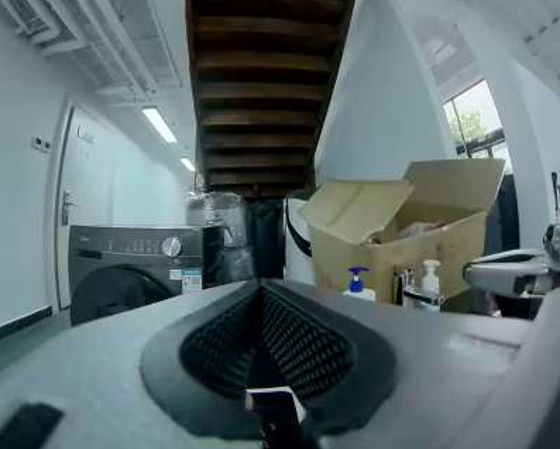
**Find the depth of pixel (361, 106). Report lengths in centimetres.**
Depth: 152.0 cm.

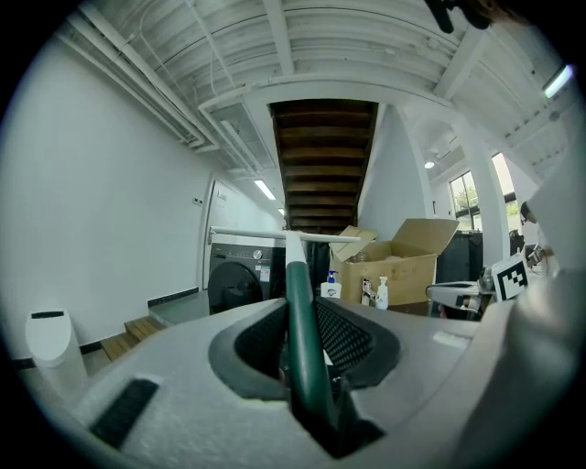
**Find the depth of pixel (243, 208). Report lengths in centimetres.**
Depth: 321.6 cm.

